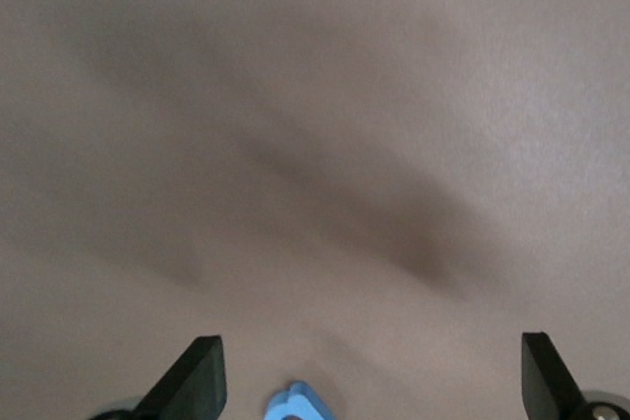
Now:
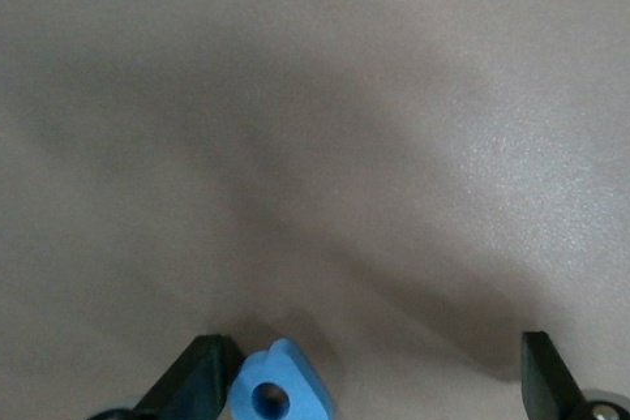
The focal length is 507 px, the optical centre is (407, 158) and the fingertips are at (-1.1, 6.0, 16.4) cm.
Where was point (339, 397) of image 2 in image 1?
[344, 419]
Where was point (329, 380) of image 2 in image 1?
[335, 408]
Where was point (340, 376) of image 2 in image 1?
[343, 405]
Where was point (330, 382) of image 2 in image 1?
[336, 410]
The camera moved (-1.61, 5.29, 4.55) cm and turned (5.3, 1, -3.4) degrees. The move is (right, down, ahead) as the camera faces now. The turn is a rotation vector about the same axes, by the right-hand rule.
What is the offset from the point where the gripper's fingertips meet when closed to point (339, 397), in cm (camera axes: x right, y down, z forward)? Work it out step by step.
In image 1: (344, 419)
Lens distortion: small
With the camera's turn undone = (344, 419) rotated by (-5.3, -1, 3.4) degrees = (314, 477)
Shift in y = 477 − 397 = 80 px
Pixels from centre = 477 − 158 = 319 px
Depth = (focal length × move down − pixels from centre × move ahead) / shift = (507 × 5.29 − 319 × 4.55) / 80 = (2682.03 − 1451.45) / 80 = 1230.58 / 80 = 15.4 cm
Right of the camera = (x − centre x) × depth / focal length = (339 − 407) × 15.4 / 507 = -2.1 cm
Down from the camera = (y − centre y) × depth / focal length = (397 − 158) × 15.4 / 507 = 7.3 cm
Offset = (right, down, depth) − fingertips = (-2.1, 7.3, 15.4) − (-1.1, 6.0, 16.4) = (-1.0, 1.3, -1.0) cm
Between the fingers? maybe
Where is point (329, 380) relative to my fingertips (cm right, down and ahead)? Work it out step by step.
In image 1: (335, 408)
Lens distortion: small
With the camera's turn undone = (335, 408) rotated by (-5.3, -1, 3.4) degrees = (305, 465)
Shift in y = 465 − 380 = 85 px
Pixels from centre = 465 − 158 = 307 px
Depth = (focal length × move down − pixels from centre × move ahead) / shift = (507 × 5.29 − 307 × 4.55) / 85 = (2682.03 − 1396.85) / 85 = 1285.18 / 85 = 15.1 cm
Right of the camera = (x − centre x) × depth / focal length = (329 − 407) × 15.1 / 507 = -2.3 cm
Down from the camera = (y − centre y) × depth / focal length = (380 − 158) × 15.1 / 507 = 6.6 cm
Offset = (right, down, depth) − fingertips = (-2.3, 6.6, 15.1) − (-1.1, 6.0, 16.4) = (-1.2, 0.6, -1.3) cm
Between the fingers? yes
